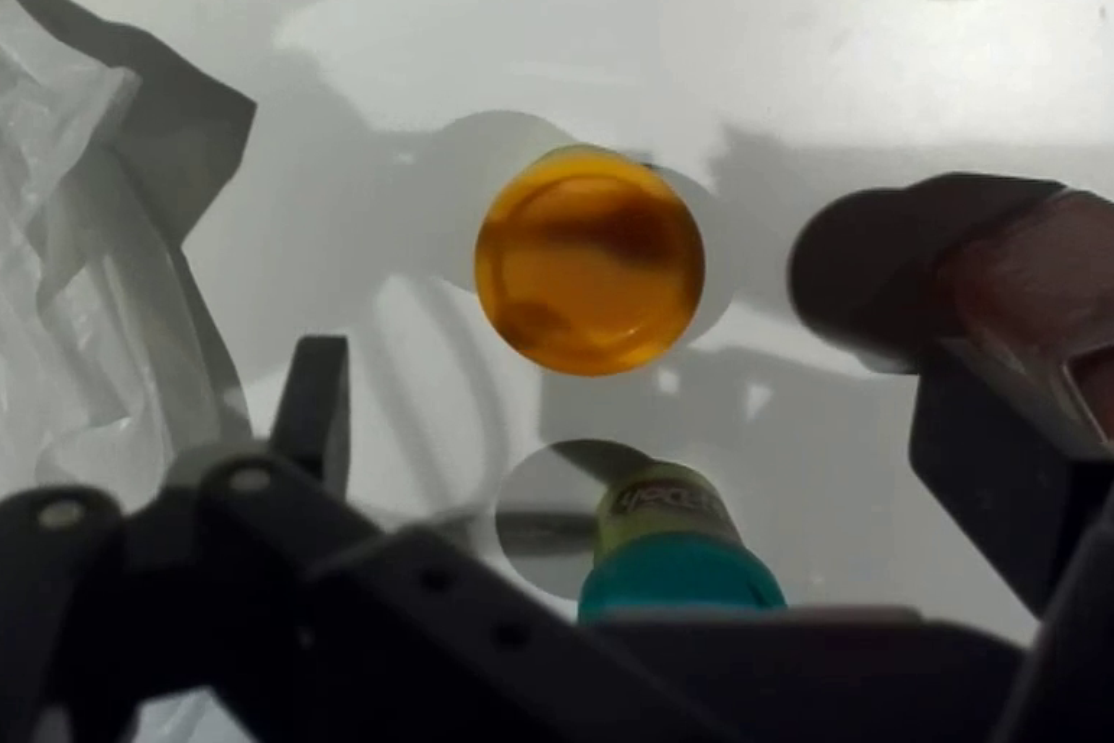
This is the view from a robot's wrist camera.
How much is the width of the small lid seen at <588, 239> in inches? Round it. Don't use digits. Two inches
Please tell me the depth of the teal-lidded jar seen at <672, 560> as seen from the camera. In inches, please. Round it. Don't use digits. Ten inches
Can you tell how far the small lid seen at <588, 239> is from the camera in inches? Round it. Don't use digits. Nine inches
